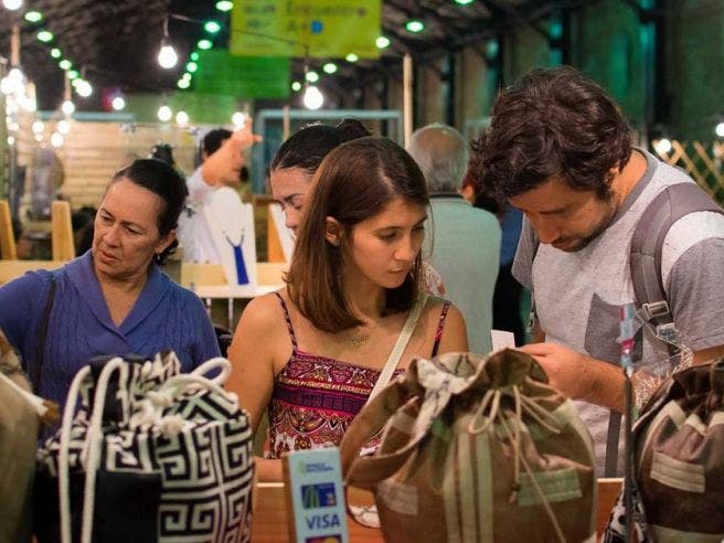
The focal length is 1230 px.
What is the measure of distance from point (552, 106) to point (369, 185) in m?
0.33

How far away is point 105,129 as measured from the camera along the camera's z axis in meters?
13.7

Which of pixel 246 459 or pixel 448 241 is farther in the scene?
pixel 448 241

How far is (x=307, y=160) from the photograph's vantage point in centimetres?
270

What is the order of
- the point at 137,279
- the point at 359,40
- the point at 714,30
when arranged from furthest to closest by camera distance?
the point at 714,30, the point at 359,40, the point at 137,279

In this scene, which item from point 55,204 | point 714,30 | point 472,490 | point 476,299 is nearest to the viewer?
point 472,490

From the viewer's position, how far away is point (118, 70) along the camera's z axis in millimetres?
24709

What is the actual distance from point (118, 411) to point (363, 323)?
40.3 inches

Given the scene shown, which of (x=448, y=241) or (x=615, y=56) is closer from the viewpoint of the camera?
(x=448, y=241)

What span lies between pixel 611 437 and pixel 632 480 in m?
0.77

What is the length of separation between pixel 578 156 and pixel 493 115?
181 millimetres

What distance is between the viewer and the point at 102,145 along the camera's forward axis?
13881mm

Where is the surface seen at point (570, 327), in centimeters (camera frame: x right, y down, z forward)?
(38, 10, 224)

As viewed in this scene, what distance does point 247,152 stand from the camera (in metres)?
18.1

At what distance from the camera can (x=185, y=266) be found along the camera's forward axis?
19.9 ft

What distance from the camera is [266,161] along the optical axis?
19.4 metres

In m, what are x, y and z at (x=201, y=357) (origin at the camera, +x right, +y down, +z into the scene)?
(-0.35, 0.18, 2.64)

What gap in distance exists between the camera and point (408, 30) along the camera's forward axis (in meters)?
21.8

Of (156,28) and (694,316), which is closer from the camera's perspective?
(694,316)

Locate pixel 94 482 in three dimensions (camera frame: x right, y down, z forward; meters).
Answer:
(-0.24, 0.19, 1.11)

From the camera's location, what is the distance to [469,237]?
3.88 metres

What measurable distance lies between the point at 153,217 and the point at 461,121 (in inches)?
812

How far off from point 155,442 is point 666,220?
1.18 meters
